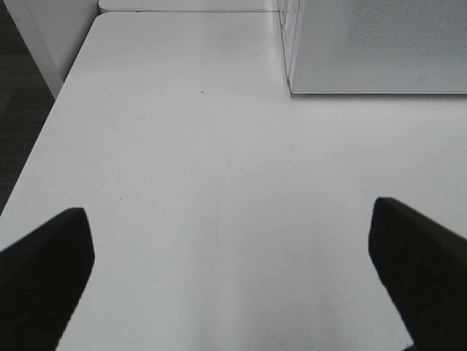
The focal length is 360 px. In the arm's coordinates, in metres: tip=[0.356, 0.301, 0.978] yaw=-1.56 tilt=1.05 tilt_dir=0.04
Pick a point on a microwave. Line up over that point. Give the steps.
Microwave: pixel (372, 44)
Where the gripper would land: below the picture
Error right in the picture ~ 0.173 m
Error up in the picture ~ 0.347 m
Picture right, in the arm's axes = (cos(yaw), sin(yaw)) = (cos(-1.56), sin(-1.56)) = (0.011, -1.000)
Picture up, in the arm's axes = (-sin(yaw), cos(yaw)) = (1.000, 0.011)
Move = error right * picture right + error up * picture up = 0.173 * (0.011, -1.000) + 0.347 * (1.000, 0.011) = (0.349, -0.169) m
New position = tip + move = (0.356, 0.301) + (0.349, -0.169) = (0.705, 0.132) m
Distance to move = sqrt(0.349**2 + (-0.169)**2) = 0.388 m
Lined up already (within 0.02 m)? 0.388 >= 0.02, so no
